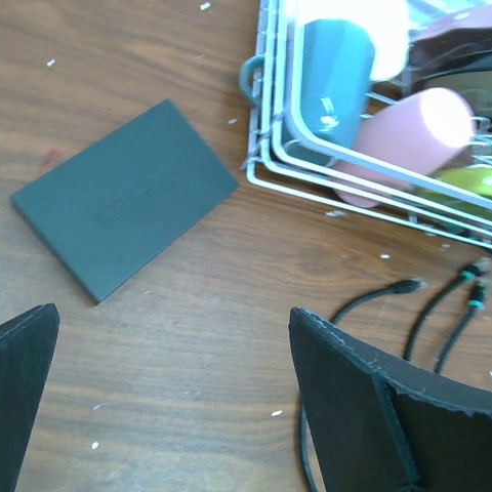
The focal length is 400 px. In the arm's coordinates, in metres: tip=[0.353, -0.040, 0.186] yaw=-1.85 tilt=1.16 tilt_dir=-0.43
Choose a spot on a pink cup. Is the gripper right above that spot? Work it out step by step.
Pink cup: at (425, 128)
Spot straight below the gripper: (107, 343)
Offset right in the picture ≈ 0.217 m
Offset up in the picture ≈ 0.159 m
Picture right, in the arm's axes = (cos(yaw), sin(yaw)) = (cos(-1.85), sin(-1.85)) = (-0.276, -0.961)
Picture up, in the arm's axes = (-sin(yaw), cos(yaw)) = (0.961, -0.276)
Move = offset right · picture right + offset up · picture up = 0.217 · (-0.276, -0.961) + 0.159 · (0.961, -0.276) = (0.093, -0.252) m
New position = tip + move = (0.353, -0.040) + (0.093, -0.252) = (0.446, -0.292) m
Length of the move = √(0.093² + (-0.252)²) = 0.269 m
Lined up (within 0.02 m)? 0.269 ≥ 0.02, so no
